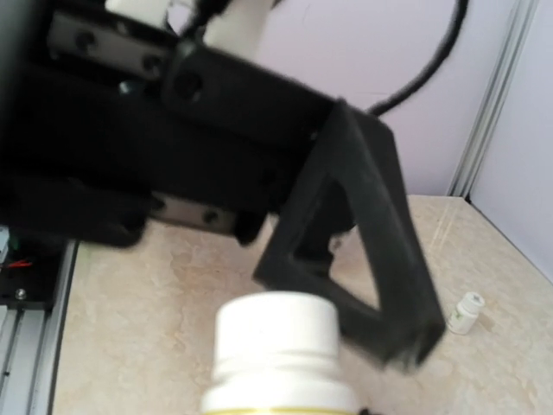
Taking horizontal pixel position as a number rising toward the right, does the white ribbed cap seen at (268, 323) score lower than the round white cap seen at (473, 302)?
yes
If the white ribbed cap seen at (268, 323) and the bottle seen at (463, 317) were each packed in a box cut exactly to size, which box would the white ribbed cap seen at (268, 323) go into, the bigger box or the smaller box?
the smaller box
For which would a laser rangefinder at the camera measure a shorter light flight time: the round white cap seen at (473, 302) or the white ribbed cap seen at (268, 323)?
the white ribbed cap
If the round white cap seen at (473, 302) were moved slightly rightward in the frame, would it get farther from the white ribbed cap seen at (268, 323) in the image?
yes
